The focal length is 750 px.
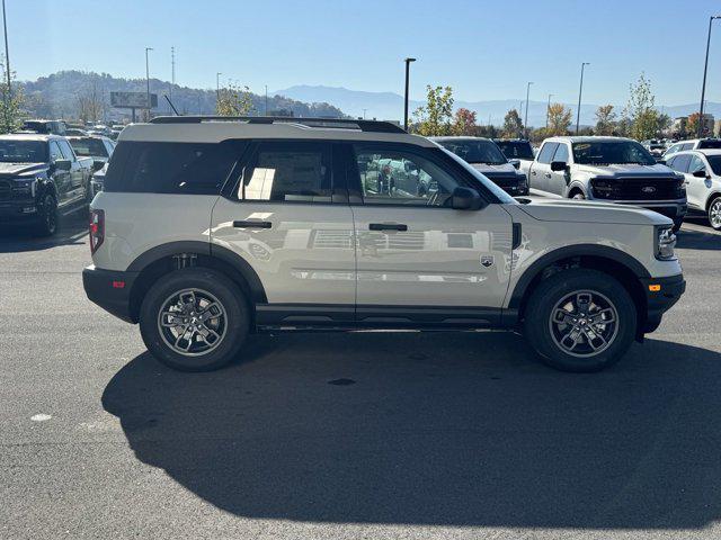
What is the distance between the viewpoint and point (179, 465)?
435 cm

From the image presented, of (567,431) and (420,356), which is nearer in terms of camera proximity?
(567,431)

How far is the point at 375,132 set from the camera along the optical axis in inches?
243

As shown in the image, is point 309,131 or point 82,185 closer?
point 309,131

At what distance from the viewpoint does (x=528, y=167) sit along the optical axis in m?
17.5

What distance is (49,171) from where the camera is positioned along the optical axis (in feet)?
46.8

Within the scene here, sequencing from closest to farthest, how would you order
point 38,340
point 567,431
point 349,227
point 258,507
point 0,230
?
point 258,507
point 567,431
point 349,227
point 38,340
point 0,230

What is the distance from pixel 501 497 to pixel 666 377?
274cm

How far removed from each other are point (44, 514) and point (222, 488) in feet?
2.92

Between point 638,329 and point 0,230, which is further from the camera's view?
point 0,230

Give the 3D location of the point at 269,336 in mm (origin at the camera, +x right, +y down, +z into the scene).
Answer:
(-869, 642, 7188)

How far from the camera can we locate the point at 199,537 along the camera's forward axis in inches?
140

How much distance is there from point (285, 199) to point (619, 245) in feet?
8.84

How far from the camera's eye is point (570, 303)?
20.0 feet

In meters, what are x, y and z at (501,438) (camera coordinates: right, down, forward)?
(0.89, 1.07, 4.75)

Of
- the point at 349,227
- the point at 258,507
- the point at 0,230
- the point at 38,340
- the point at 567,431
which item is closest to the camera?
the point at 258,507

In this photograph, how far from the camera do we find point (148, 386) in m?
5.76

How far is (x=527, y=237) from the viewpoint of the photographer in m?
5.93

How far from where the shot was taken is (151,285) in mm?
6230

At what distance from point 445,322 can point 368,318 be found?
62 centimetres

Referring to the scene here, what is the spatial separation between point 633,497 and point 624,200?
10553 millimetres

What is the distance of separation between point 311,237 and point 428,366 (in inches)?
58.3

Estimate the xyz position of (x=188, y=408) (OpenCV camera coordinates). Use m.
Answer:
(-1.21, 0.98, 5.27)
